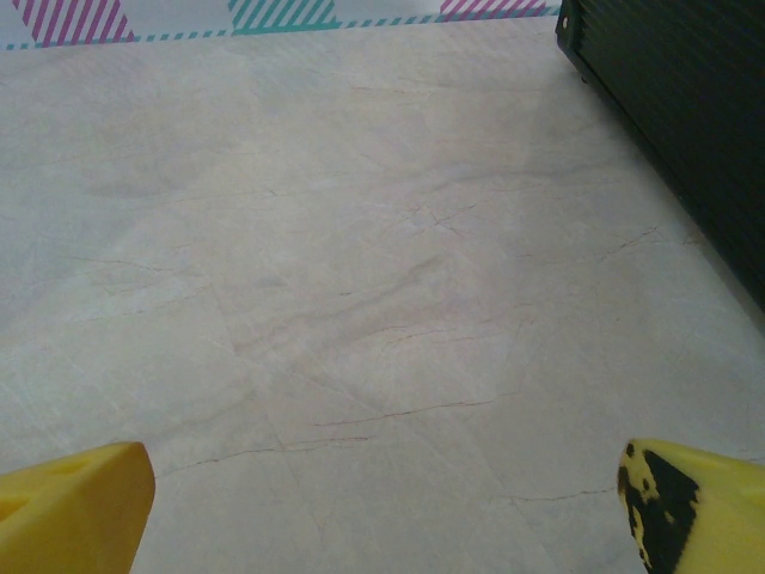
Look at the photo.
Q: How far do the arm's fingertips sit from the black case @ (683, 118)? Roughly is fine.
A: About 0.20 m
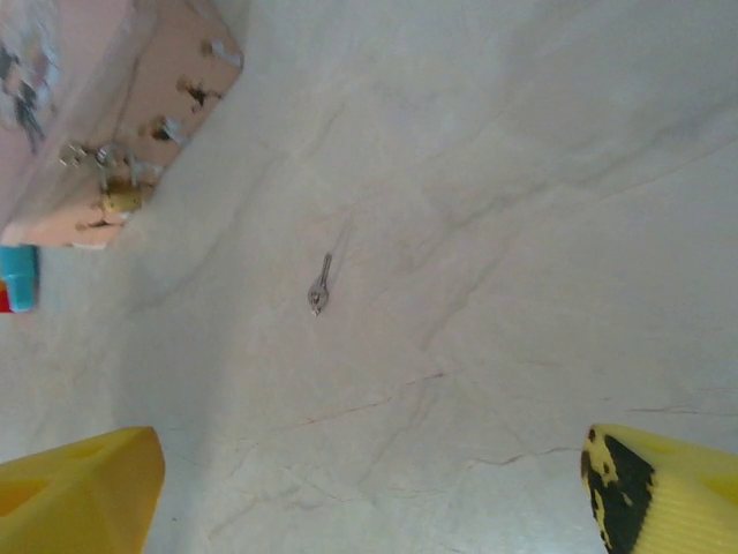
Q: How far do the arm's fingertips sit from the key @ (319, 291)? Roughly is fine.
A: About 0.20 m
